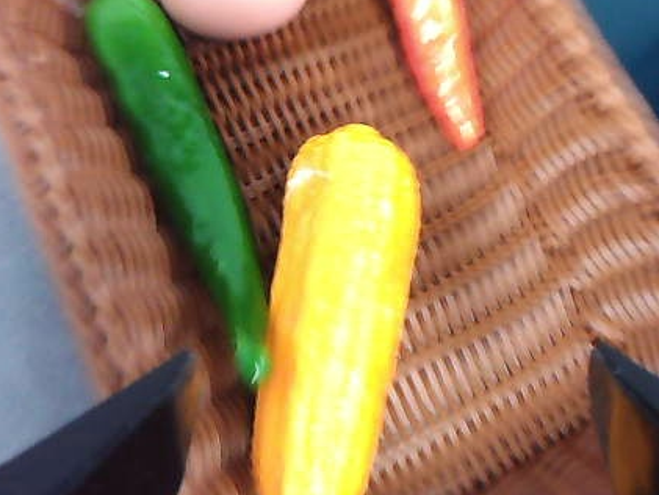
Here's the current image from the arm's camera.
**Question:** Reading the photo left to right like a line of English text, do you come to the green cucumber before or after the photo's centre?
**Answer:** Before

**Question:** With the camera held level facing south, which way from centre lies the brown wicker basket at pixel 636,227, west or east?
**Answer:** West

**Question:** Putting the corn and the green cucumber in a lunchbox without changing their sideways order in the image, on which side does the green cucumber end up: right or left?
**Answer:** Left

